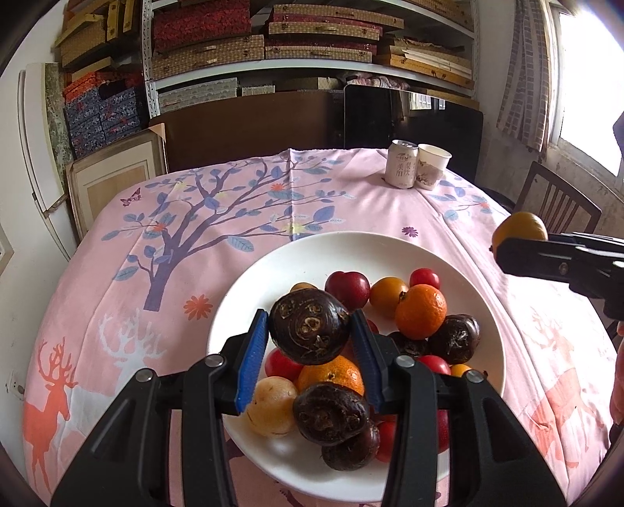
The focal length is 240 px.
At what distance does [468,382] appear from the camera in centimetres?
6.1

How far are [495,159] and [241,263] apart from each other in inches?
64.73

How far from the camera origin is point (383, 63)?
895mm

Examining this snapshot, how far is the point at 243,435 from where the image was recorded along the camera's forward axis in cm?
12.0

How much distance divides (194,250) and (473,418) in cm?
33.1

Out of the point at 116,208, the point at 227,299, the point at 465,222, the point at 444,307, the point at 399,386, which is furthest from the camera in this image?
the point at 116,208

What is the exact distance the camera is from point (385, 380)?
2.82 inches

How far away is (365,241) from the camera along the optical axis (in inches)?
10.49

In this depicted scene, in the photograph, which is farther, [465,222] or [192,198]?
[192,198]

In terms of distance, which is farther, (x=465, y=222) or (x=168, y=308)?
(x=465, y=222)

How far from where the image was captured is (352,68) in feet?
3.019

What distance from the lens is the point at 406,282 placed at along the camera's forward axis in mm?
247

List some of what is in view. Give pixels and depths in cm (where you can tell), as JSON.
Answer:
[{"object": "dark water chestnut", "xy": [309, 327]}, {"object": "paper cup", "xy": [431, 166], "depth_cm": 41.2}, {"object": "wooden chair", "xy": [558, 203]}, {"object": "drink can", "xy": [402, 164], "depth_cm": 41.7}, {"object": "white plate", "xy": [312, 254], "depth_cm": 25.6}]

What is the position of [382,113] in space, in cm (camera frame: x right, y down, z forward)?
(35.8, -69.9, 98.4)

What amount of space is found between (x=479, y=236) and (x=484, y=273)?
92 millimetres

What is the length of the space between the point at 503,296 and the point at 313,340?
0.281m

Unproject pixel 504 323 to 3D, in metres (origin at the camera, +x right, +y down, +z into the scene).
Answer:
(0.229, 0.078, 0.202)

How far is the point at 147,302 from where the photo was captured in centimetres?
23.2
